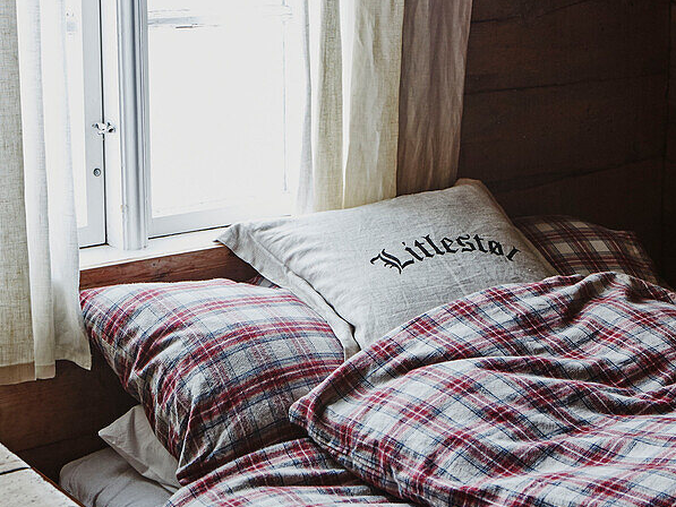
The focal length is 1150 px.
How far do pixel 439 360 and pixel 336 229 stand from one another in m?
0.44

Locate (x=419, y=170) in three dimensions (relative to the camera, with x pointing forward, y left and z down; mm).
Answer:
(2418, -171, -176)

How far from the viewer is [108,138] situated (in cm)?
216

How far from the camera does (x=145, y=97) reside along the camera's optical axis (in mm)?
2129

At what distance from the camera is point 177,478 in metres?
1.74

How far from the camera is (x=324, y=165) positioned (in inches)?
88.9

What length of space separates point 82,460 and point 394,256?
2.18 feet

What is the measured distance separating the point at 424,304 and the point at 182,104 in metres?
0.66

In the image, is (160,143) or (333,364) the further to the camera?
(160,143)

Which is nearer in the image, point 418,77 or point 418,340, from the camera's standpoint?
point 418,340

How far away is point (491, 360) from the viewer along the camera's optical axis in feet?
5.69

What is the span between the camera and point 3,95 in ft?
5.81

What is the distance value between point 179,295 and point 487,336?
1.70ft

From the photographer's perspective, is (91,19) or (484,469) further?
(91,19)

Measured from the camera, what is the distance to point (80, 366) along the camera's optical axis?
6.49 ft

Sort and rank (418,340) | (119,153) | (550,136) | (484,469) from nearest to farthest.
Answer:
(484,469)
(418,340)
(119,153)
(550,136)

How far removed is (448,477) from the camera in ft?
5.05

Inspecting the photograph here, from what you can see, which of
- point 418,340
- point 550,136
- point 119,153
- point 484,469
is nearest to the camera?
point 484,469

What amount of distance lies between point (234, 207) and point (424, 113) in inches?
17.3

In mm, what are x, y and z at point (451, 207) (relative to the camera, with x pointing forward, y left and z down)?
(2243, -220, -90)

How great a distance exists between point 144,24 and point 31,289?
1.83 ft

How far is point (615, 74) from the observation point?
280cm

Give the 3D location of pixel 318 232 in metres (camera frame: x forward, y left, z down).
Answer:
(2.12, 0.04, -0.04)
